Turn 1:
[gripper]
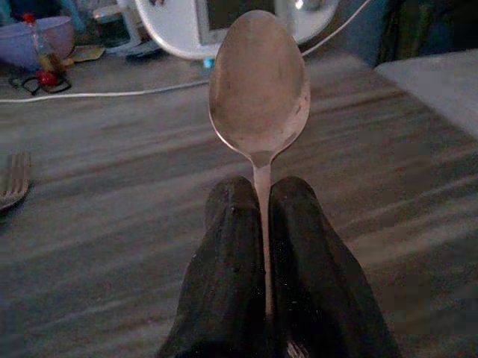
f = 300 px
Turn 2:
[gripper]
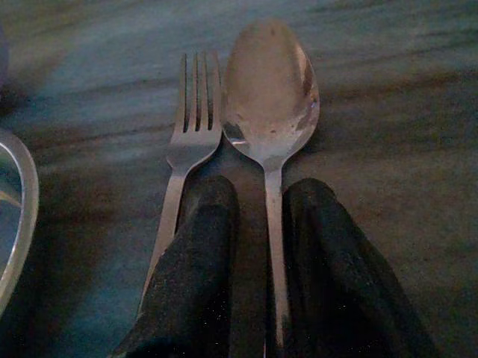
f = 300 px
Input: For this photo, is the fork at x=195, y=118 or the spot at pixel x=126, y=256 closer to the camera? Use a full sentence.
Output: Depth-wise, of the fork at x=195, y=118 and the spot at pixel x=126, y=256, the nearer is the spot at pixel x=126, y=256.
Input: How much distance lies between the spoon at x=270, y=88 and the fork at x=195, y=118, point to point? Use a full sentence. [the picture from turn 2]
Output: The distance of the spoon at x=270, y=88 from the fork at x=195, y=118 is about 35 mm.
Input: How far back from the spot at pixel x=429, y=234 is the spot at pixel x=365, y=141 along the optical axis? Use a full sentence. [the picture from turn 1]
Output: The spot at pixel x=365, y=141 is farther from the camera than the spot at pixel x=429, y=234 by 72 mm.
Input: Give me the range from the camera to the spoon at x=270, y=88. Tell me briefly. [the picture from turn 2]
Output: The camera depth at the spoon at x=270, y=88 is 127 mm.
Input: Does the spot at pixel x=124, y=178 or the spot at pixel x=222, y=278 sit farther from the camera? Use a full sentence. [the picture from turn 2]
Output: Between the spot at pixel x=222, y=278 and the spot at pixel x=124, y=178, the one that lies farther from the camera is the spot at pixel x=124, y=178.
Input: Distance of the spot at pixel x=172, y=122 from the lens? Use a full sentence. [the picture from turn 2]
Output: The picture puts the spot at pixel x=172, y=122 at a depth of 138 mm.
